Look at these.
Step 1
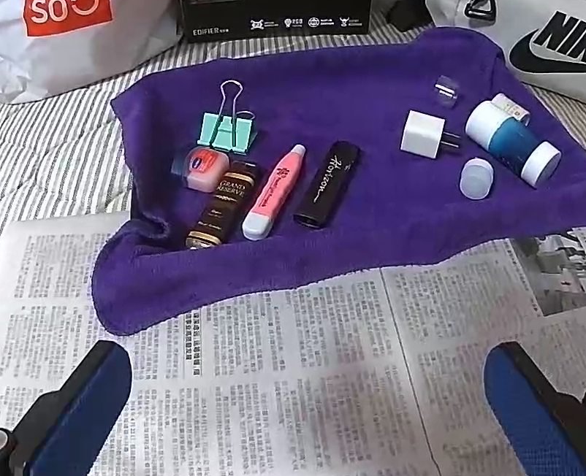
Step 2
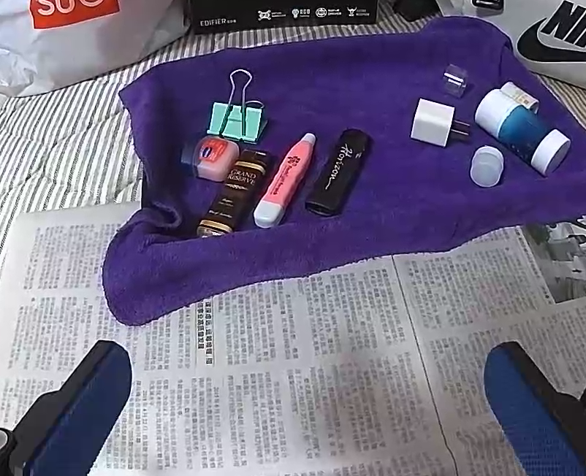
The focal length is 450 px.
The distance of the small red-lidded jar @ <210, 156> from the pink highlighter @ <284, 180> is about 5.6 cm.
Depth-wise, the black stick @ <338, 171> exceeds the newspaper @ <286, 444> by 9.5 cm.
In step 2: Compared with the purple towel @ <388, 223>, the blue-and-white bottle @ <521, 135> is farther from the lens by 4.7 cm.
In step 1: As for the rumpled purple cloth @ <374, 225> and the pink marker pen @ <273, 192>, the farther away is the pink marker pen.
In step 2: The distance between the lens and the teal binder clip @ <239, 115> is 33.5 cm.
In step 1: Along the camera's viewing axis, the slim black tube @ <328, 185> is 30.3 cm out.
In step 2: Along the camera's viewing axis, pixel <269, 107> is 36.6 cm out.
